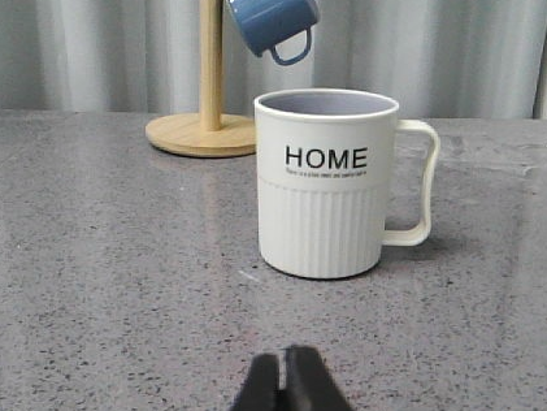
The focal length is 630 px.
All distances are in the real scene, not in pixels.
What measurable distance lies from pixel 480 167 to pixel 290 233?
292mm

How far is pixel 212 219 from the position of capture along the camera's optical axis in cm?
44.7

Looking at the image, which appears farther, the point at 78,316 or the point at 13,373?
the point at 78,316

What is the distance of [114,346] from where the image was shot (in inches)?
11.50

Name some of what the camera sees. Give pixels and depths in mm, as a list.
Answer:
- HOME mug [325, 182]: 333 mm

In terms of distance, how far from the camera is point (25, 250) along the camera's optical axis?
0.393 meters

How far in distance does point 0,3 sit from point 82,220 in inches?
17.11

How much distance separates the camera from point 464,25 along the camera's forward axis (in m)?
0.758

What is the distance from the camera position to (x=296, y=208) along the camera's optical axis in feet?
1.122

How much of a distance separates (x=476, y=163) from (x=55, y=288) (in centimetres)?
39.5

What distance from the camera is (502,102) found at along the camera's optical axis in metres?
0.782

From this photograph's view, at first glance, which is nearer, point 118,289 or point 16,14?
point 118,289

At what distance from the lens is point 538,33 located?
747mm

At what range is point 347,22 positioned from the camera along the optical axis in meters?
0.760

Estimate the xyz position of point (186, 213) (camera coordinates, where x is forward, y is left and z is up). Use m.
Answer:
(0.454, 0.062, -0.006)

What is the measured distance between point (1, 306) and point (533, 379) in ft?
0.845

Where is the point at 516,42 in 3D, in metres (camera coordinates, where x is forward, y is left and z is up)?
(0.755, -0.287, 0.192)

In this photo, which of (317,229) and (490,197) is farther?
(490,197)
